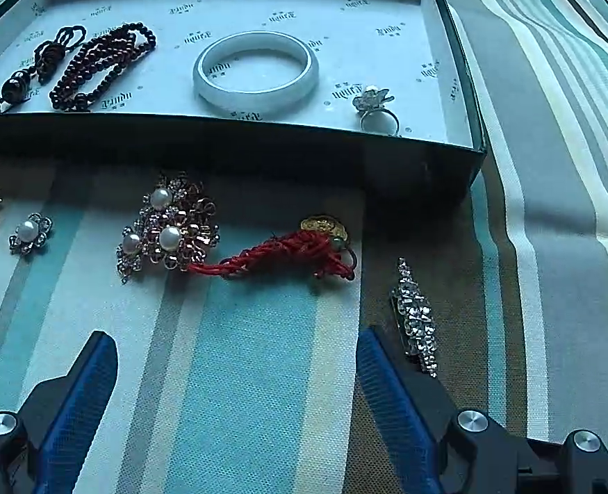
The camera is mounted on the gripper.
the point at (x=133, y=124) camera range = 16 centimetres.
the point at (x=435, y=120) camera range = 21 centimetres.
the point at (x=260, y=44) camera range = 24 centimetres.
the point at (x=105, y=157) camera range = 18 centimetres.
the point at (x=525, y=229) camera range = 18 centimetres.
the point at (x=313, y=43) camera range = 24 centimetres.
